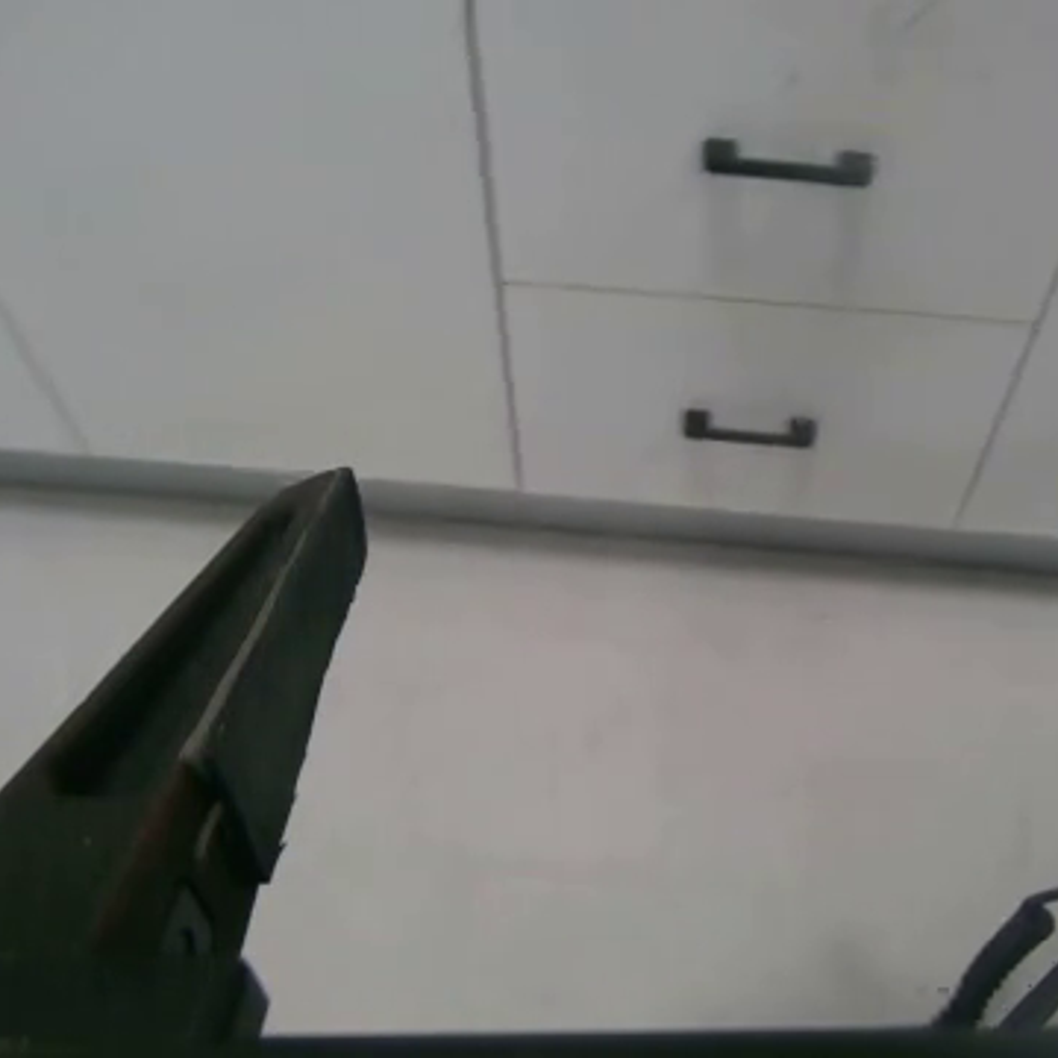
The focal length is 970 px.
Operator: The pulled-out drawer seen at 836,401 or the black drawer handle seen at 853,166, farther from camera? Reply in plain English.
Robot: Comparing how far the pulled-out drawer seen at 836,401 and the black drawer handle seen at 853,166 are from the camera, the farther is the pulled-out drawer.
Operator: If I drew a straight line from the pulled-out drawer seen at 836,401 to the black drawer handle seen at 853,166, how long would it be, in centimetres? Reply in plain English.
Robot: The real-world distance between the pulled-out drawer seen at 836,401 and the black drawer handle seen at 853,166 is approximately 19.3 cm.
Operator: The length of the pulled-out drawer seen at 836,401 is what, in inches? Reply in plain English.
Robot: The estimated length of the pulled-out drawer seen at 836,401 is 14.1 in.
